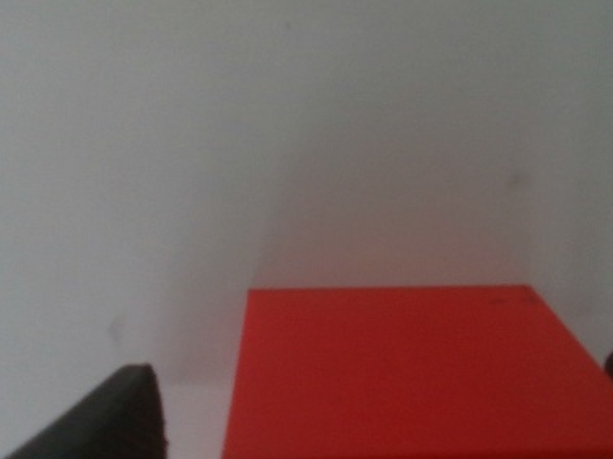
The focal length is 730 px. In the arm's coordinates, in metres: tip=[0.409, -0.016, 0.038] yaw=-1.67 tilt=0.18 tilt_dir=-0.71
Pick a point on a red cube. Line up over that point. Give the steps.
Red cube: at (434, 397)
Going straight down, the gripper lands at: (380, 353)
Offset right in the picture ~ 0.003 m
Offset up in the picture ~ 0.011 m, after correcting for the viewing angle (in raw pixels, the point is below the landing spot)
Picture right, in the arm's axes = (cos(yaw), sin(yaw)) = (cos(-1.67), sin(-1.67)) = (-0.099, -0.995)
Picture up, in the arm's axes = (-sin(yaw), cos(yaw)) = (0.995, -0.099)
Move = offset right * picture right + offset up * picture up = 0.003 * (-0.099, -0.995) + 0.011 * (0.995, -0.099) = (0.011, -0.004) m
Target = tip + move = (0.409, -0.016) + (0.011, -0.004) = (0.420, -0.020) m
Distance to move = sqrt(0.011**2 + (-0.004)**2) = 0.012 m
Lined up already (within 0.02 m)? 0.012 < 0.02, so yes
